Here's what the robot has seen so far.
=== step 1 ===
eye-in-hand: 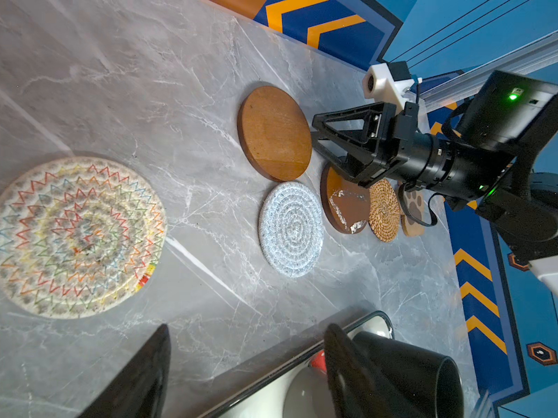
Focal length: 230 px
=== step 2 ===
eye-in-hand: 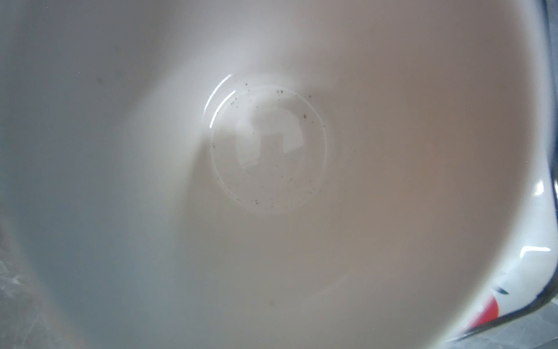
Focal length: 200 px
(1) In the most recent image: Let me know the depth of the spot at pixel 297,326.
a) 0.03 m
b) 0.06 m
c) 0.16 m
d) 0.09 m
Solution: b) 0.06 m
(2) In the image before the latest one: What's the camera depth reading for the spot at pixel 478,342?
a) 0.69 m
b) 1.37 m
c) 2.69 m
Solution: a) 0.69 m
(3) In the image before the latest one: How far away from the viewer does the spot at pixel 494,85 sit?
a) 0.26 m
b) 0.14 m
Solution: a) 0.26 m
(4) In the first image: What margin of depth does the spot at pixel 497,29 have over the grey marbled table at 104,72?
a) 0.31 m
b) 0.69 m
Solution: a) 0.31 m
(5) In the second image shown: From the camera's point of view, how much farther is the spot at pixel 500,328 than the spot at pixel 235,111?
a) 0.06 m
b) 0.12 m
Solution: a) 0.06 m
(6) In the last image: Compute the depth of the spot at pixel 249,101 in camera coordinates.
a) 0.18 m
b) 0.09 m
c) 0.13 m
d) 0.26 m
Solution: b) 0.09 m
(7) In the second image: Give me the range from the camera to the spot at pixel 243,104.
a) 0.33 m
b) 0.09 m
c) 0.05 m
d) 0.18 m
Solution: b) 0.09 m
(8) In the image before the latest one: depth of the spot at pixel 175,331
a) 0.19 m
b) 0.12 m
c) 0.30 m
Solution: a) 0.19 m
